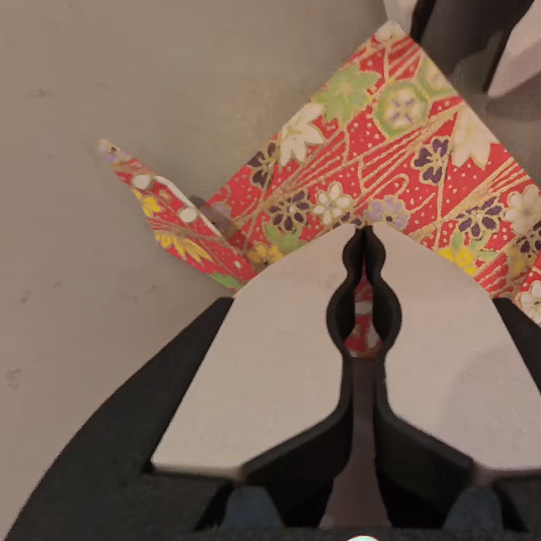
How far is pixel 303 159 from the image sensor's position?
0.148m

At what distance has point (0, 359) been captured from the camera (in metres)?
0.181

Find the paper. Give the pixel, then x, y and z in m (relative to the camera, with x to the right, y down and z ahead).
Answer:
(389,170), at (0.041, -0.034, 0.139)

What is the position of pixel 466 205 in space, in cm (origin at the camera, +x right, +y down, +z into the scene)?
(6.5, -2.2, 13.2)

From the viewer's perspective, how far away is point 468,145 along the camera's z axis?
131 millimetres

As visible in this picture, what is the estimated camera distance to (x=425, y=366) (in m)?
0.075

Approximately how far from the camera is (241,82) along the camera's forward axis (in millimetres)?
155

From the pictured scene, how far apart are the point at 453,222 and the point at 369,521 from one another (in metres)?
0.102

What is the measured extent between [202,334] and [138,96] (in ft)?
0.361

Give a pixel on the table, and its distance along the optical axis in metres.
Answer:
(18, 23), 0.180 metres

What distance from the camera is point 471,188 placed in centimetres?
13.1

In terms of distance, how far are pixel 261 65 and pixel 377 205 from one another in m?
0.063

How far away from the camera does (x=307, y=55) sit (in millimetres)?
148

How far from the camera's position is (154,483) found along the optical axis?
67mm

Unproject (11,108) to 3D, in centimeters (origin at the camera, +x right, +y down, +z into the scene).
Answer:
(-8.7, -5.9, 18.1)
